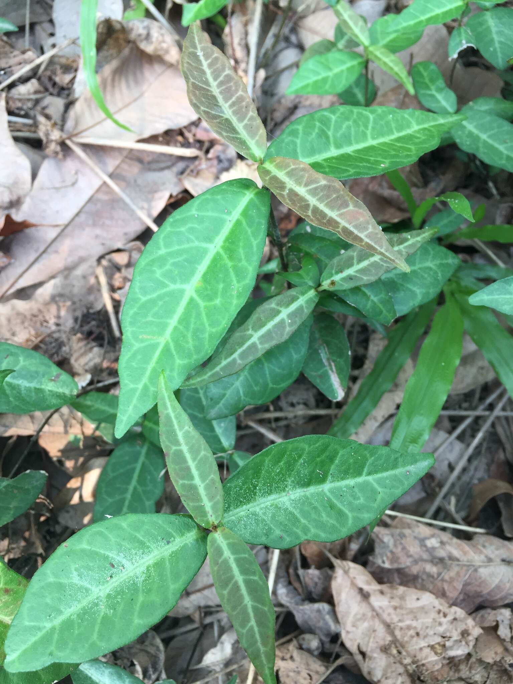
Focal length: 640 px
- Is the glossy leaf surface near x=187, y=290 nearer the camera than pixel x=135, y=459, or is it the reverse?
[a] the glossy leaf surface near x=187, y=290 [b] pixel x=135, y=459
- [a]
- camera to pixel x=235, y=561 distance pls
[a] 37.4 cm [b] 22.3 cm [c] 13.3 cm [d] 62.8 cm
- [c]
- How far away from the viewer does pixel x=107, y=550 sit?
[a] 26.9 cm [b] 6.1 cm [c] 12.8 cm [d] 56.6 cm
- [c]
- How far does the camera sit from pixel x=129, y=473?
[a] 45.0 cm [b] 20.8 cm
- [b]
